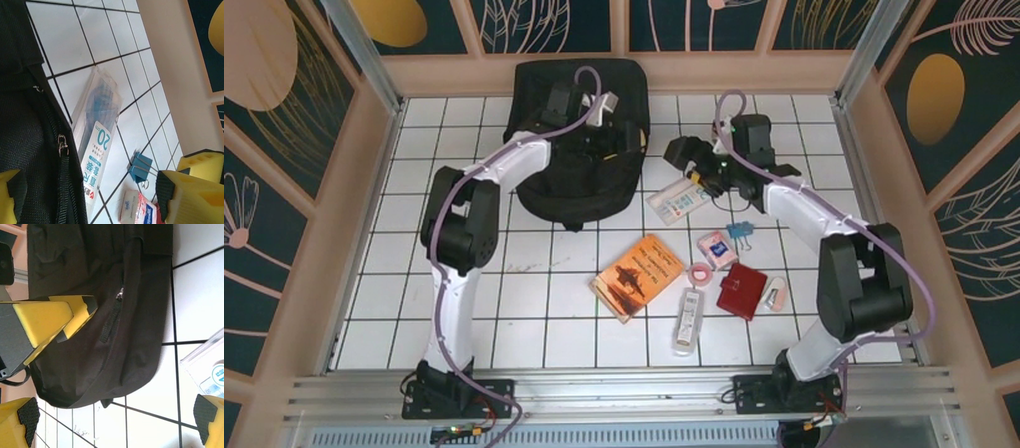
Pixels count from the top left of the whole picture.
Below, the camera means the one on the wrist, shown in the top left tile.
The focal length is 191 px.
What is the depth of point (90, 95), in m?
0.297
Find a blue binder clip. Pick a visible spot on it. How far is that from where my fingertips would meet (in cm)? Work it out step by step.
Where the fingertips would meet: at (90, 179), depth: about 9.4 cm
Blue binder clip: at (141, 167), depth: about 35.0 cm
Ahead = object depth - fingertip depth = 35.0 - 9.4 = 25.6 cm
Right of the fingertips: about 9.6 cm
Down from the fingertips: about 7.2 cm
Distance = sqrt(ahead^2 + right^2 + down^2) = sqrt(25.6^2 + 9.6^2 + 7.2^2) = 28.3 cm
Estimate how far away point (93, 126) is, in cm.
28.4
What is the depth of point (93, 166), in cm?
26.6
